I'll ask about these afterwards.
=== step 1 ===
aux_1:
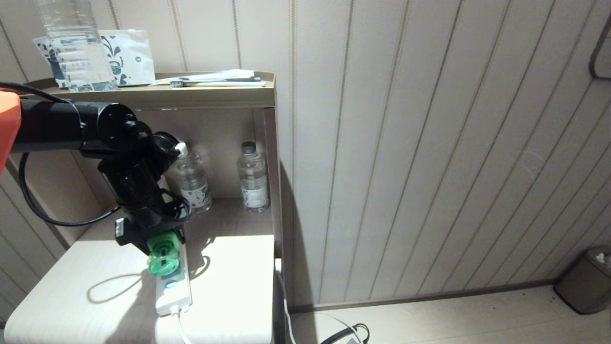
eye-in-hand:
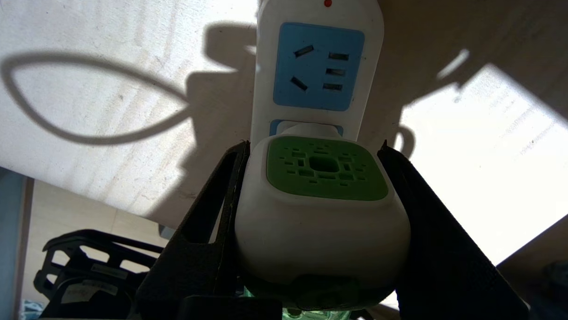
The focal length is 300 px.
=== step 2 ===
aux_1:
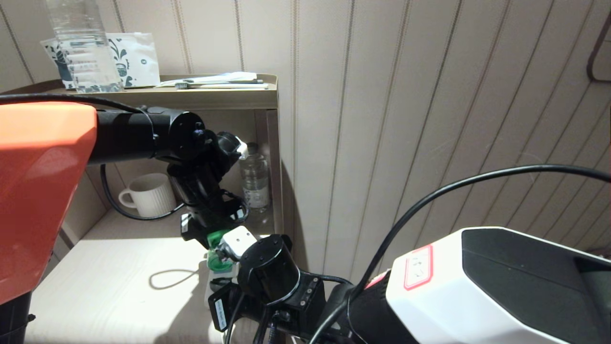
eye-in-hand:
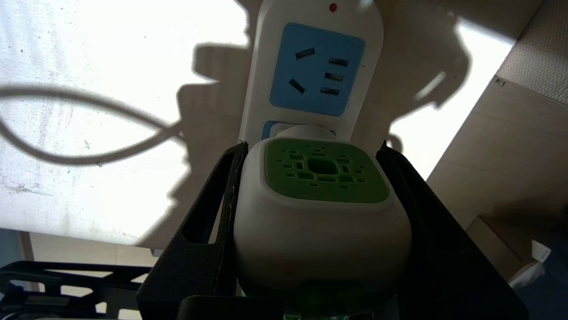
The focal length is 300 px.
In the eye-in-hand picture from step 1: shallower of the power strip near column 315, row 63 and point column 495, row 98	The power strip near column 315, row 63
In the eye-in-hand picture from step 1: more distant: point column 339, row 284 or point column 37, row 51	Point column 37, row 51
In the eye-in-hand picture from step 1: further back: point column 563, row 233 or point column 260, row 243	Point column 563, row 233
